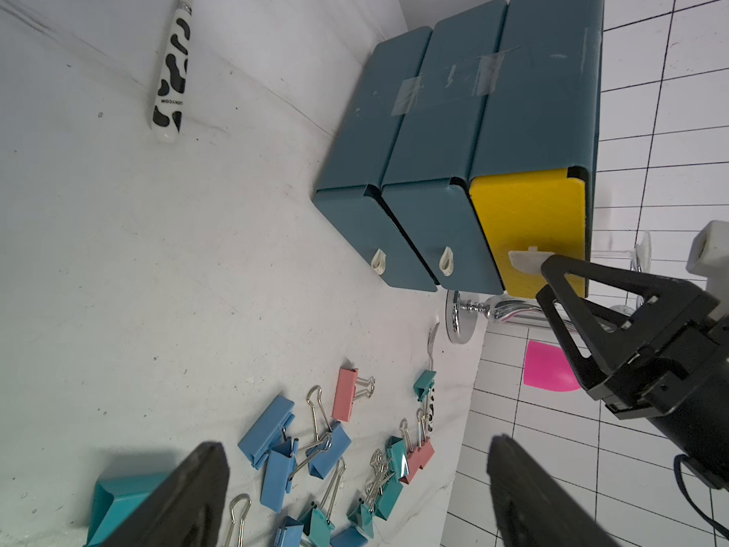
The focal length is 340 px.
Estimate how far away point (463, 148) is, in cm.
25.6
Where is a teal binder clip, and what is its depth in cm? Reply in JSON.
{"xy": [120, 495], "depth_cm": 18.9}
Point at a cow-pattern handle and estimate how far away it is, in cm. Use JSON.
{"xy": [167, 111], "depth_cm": 20.8}
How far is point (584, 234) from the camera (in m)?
0.243
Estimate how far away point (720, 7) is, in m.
0.369
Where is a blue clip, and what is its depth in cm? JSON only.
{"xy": [265, 436], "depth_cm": 28.1}
